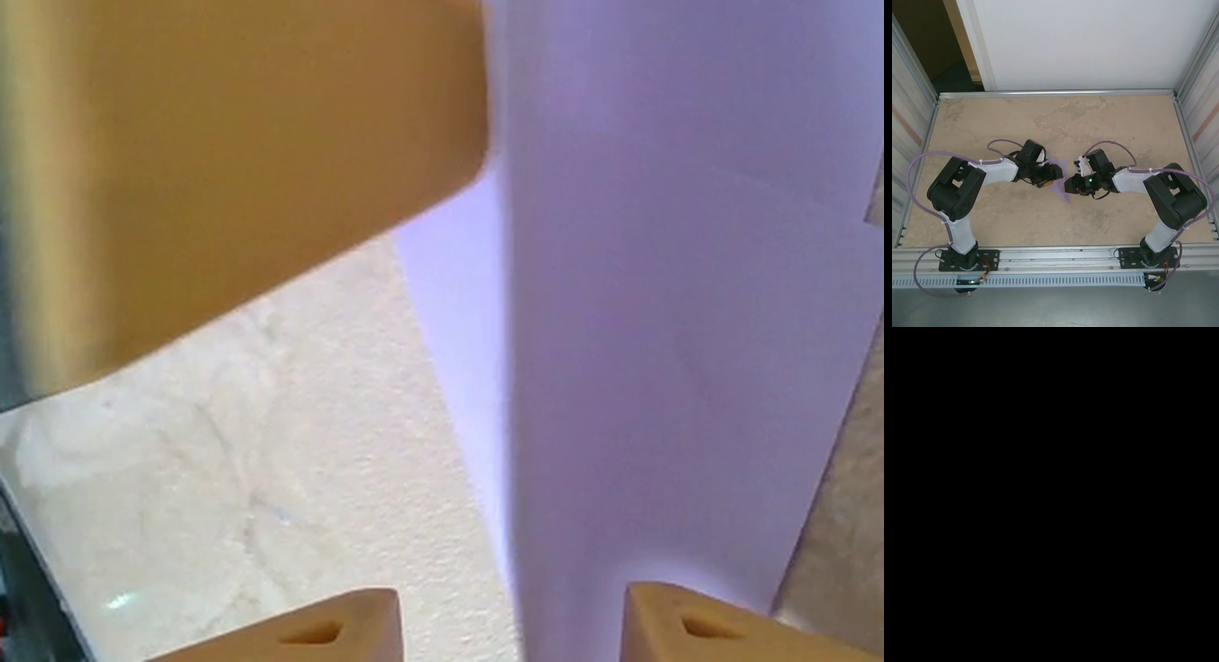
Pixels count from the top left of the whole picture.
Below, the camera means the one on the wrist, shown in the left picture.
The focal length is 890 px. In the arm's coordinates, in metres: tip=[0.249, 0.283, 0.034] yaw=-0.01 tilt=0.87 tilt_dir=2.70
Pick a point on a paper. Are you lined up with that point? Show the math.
Paper: pixel (694, 223)
Spot straight below the gripper: (659, 559)
Error right in the image: about 0.005 m
Error up in the image: about 0.042 m
Image right, in the arm's axes = (cos(yaw), sin(yaw)) = (cos(-0.01), sin(-0.01)) = (1.000, -0.010)
Image up, in the arm's axes = (-sin(yaw), cos(yaw)) = (0.010, 1.000)
Move = error right * image right + error up * image up = 0.005 * (1.000, -0.010) + 0.042 * (0.010, 1.000) = (0.005, 0.042) m
Target = tip + move = (0.249, 0.283) + (0.005, 0.042) = (0.254, 0.325) m
Length of the move = sqrt(0.005^2 + 0.042^2) = 0.042 m
Lined up (within 0.02 m)? 0.042 >= 0.02, so no
